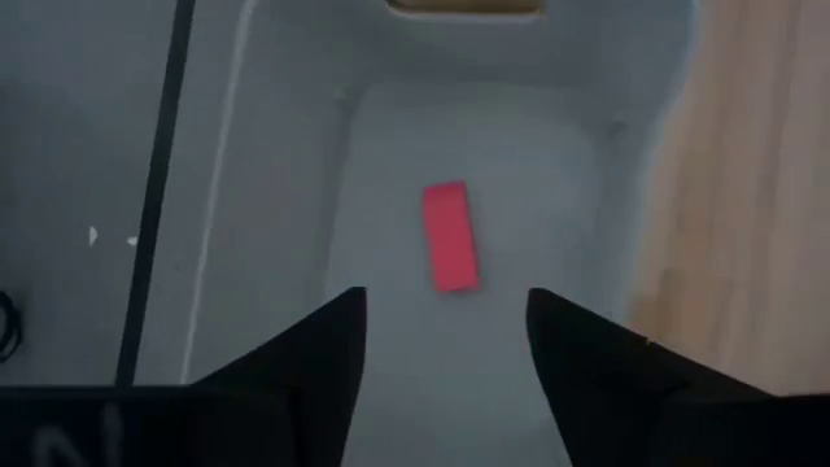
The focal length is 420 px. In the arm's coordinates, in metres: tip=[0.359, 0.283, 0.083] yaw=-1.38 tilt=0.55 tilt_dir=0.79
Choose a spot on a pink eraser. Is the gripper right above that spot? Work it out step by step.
Pink eraser: pixel (454, 267)
Where the gripper would land: (503, 296)
Gap right in the image ≈ -0.019 m
Gap up in the image ≈ 0.013 m
Image right, in the arm's axes = (cos(yaw), sin(yaw)) = (cos(-1.38), sin(-1.38)) = (0.190, -0.982)
Image up, in the arm's axes = (-sin(yaw), cos(yaw)) = (0.982, 0.190)
Move = gap right × image right + gap up × image up = -0.019 × (0.190, -0.982) + 0.013 × (0.982, 0.190) = (0.009, 0.021) m
New position = tip + move = (0.359, 0.283) + (0.009, 0.021) = (0.368, 0.304) m
Length of the move = √(0.009² + 0.021²) = 0.023 m
Lined up (within 0.02 m)? 0.023 ≥ 0.02, so no
